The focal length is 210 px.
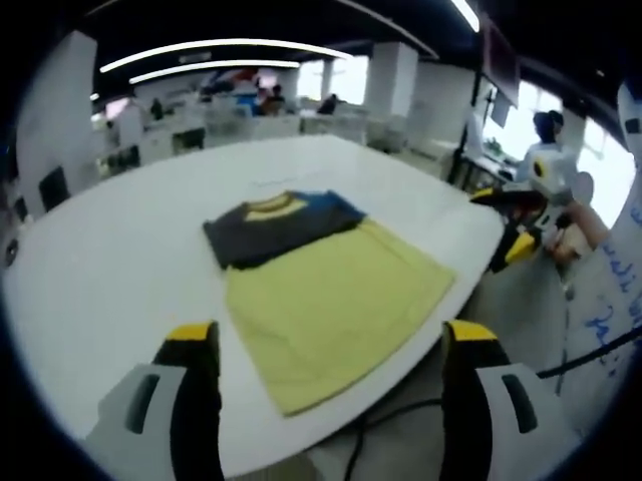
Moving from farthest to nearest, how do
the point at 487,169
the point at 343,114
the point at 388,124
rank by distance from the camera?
the point at 388,124 > the point at 343,114 > the point at 487,169

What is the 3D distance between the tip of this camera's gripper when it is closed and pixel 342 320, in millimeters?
165

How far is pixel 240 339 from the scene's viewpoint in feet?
0.755

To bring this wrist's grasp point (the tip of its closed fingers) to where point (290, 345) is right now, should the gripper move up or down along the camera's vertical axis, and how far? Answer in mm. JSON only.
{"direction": "down", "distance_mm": 85}

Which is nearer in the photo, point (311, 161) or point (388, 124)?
point (311, 161)

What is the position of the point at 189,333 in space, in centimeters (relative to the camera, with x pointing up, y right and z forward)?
(-4.8, -6.8, 7.9)

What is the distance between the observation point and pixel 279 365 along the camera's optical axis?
0.210m

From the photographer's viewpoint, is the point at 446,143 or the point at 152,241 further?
the point at 446,143

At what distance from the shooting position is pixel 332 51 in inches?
159.18

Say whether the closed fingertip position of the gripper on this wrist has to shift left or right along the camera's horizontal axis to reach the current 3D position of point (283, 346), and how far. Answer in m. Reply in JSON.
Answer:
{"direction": "left", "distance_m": 0.053}

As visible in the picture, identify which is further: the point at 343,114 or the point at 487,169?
the point at 343,114

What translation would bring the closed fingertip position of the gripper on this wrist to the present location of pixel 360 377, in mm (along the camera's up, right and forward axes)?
(-117, 40, 85)

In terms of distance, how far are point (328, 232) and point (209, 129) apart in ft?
5.931

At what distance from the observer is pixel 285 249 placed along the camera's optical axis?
373 mm

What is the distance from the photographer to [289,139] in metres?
1.090

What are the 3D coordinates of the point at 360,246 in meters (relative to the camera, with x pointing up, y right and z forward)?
(-0.021, 0.062, 0.411)

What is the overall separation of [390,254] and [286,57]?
22.087 ft

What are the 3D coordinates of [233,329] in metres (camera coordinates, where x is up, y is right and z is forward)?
(-0.123, -0.125, 0.240)

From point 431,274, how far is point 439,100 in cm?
493.3

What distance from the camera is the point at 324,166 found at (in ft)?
2.517

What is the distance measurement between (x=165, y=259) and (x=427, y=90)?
5.342 metres

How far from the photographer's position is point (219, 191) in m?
0.536

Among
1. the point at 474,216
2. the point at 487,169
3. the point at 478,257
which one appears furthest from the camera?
the point at 487,169

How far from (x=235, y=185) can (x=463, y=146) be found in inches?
41.48

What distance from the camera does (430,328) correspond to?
27.2 centimetres

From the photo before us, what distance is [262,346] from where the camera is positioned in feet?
0.741

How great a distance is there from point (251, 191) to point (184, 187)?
23.8cm
